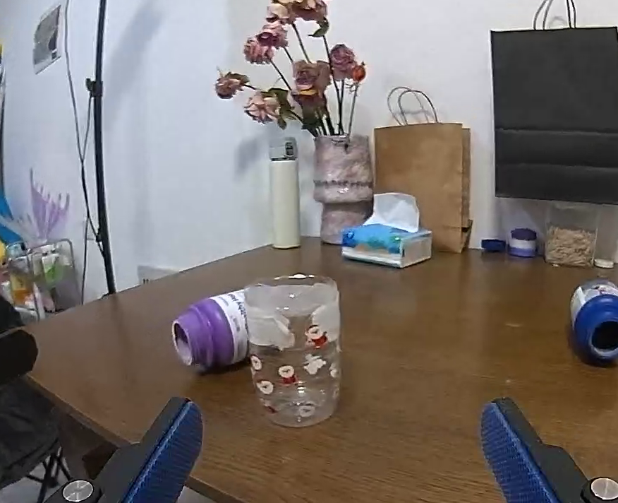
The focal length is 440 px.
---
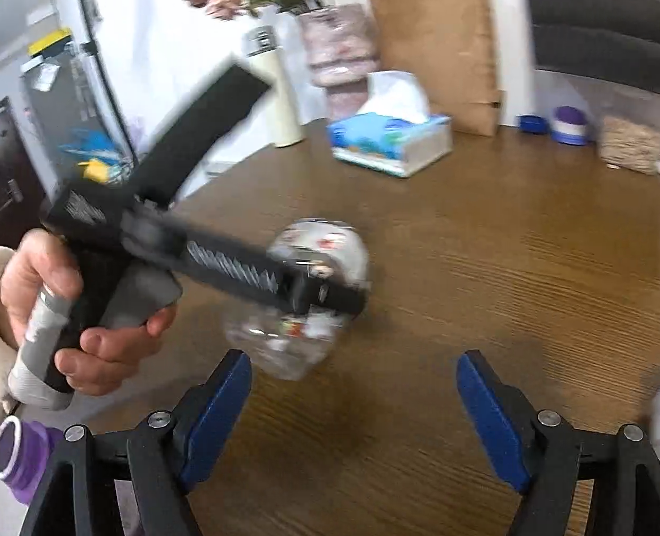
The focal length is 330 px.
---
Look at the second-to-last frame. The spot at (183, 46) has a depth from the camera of 125.3 centimeters.
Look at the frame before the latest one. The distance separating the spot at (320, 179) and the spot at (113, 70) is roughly 110.0 centimeters.
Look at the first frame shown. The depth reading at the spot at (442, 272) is 68.9 centimeters.
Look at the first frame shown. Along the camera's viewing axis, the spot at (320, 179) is 93.1 centimeters out.
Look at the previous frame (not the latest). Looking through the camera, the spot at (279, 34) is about 78.5 centimeters away.
